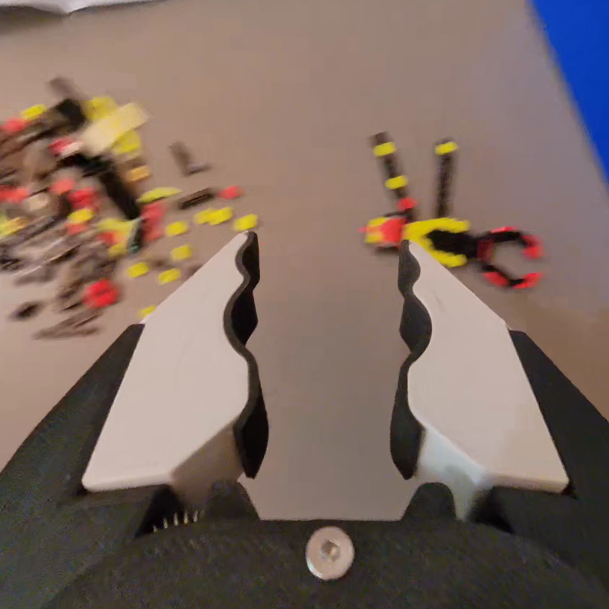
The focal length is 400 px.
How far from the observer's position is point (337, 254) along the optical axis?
0.908ft

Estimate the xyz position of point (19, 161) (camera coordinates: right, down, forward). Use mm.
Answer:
(-172, -90, 255)

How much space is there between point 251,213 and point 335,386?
0.13 meters

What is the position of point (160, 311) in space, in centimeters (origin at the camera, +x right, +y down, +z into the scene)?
(-3.4, 0.1, 10.2)

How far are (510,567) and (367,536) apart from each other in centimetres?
1.8

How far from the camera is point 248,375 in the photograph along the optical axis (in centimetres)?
8.2

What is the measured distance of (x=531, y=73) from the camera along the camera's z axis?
0.29 m

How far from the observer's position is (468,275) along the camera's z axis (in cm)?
28.5

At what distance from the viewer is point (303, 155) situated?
0.896ft

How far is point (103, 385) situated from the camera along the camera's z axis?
0.271 feet

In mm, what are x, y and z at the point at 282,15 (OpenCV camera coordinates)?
(-13, -205, 269)

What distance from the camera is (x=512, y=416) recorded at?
71 mm

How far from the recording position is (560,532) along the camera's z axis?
55mm

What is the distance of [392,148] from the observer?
278 millimetres
